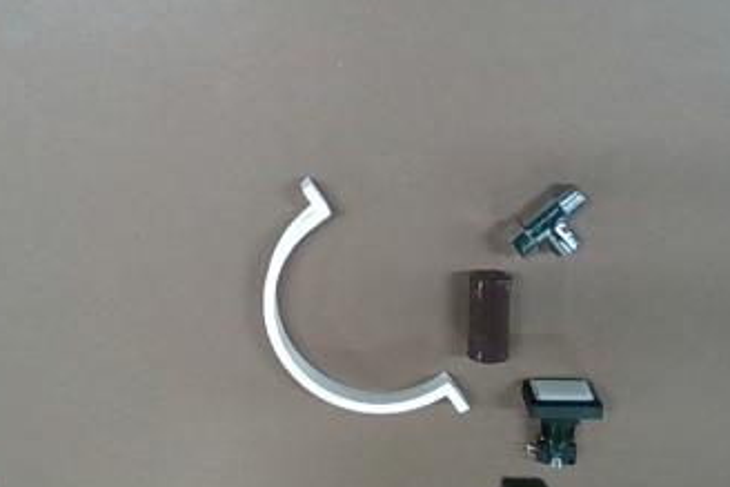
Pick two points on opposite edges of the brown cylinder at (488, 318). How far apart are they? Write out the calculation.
True size ≈ 6.4 cm
Edge pixels: (487, 361), (491, 270)
Size in pixels = √((491 − 487)² + (361 − 270)²) = 91 px
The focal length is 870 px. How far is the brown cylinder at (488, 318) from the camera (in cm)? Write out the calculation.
Depth = focal length × true size / size in pixels = 870 × 6.4 / 91 = 61.2 cm
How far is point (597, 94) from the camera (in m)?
0.59
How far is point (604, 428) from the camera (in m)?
0.63
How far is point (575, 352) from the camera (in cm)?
62.4
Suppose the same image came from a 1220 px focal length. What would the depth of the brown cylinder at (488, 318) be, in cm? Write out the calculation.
Depth = focal length × true size / size in pixels = 1220 × 6.4 / 91 = 85.8 cm
